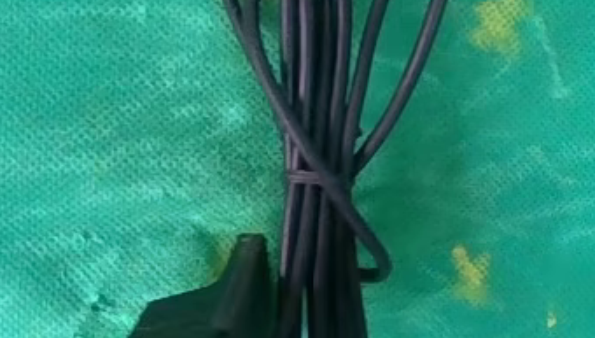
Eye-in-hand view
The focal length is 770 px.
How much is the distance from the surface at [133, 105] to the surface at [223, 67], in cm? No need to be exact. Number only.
2
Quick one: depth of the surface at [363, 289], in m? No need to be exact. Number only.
0.17
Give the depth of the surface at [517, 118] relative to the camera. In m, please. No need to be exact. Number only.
0.17
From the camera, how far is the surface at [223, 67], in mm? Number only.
157
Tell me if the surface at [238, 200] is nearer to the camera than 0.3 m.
yep
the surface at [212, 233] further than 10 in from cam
nope
